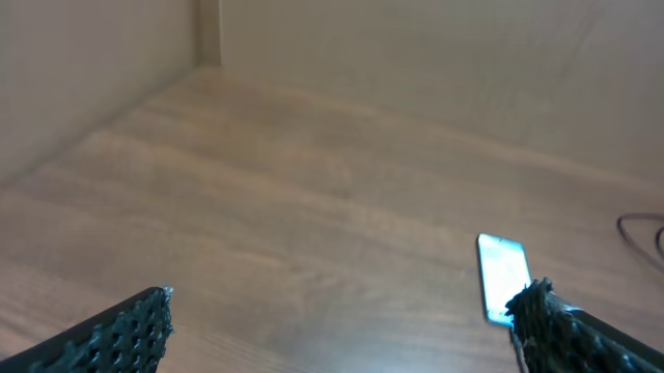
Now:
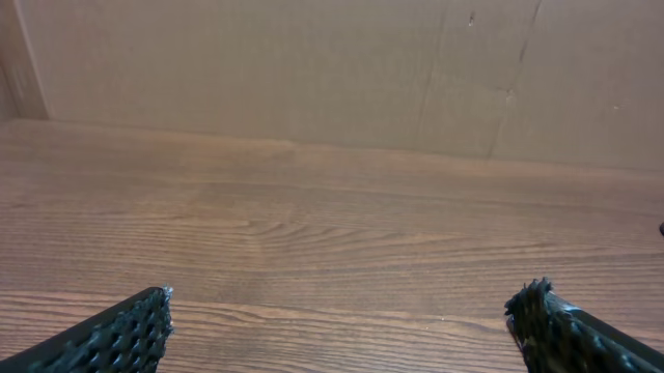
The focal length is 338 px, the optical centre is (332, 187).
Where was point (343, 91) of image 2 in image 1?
[420, 79]
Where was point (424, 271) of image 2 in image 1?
[440, 206]
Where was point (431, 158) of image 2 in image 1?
[473, 138]
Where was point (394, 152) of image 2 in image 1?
[447, 129]
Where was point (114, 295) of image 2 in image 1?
[280, 181]
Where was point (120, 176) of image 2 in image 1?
[270, 115]
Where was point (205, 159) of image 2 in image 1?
[319, 111]
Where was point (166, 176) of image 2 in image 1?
[297, 120]
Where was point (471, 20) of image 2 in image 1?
[527, 43]
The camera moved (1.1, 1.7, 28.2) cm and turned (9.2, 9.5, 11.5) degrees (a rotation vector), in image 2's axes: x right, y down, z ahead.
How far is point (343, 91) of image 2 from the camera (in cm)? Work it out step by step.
In image 1: (420, 79)
Lens distortion: small
Corrected for the turn = (420, 79) rotated by (-9.2, -9.5, -11.5) degrees = (344, 129)
Shift in y = 129 - 91 = 38 px
Pixels from centre = 129 - 187 = -58 px
Depth = (focal length * move down - pixels from centre * move ahead) / shift = (338 * 1.7 - (-58) * 28.2) / 38 = (574.6 - (-1635.6)) / 38 = 2210.2 / 38 = 58.2 cm
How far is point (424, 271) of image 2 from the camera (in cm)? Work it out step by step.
In image 1: (440, 206)
Lens distortion: small
Corrected for the turn = (440, 206) rotated by (-9.2, -9.5, -11.5) degrees = (389, 243)
Shift in x = 389 - 424 = -35 px
Pixels from centre = 389 - 332 = 57 px
Depth = (focal length * move right - pixels from centre * move ahead) / shift = (338 * 1.1 - 57 * 28.2) / (-35) = (371.8 - 1607.4) / (-35) = -1235.6 / (-35) = 35.3 cm
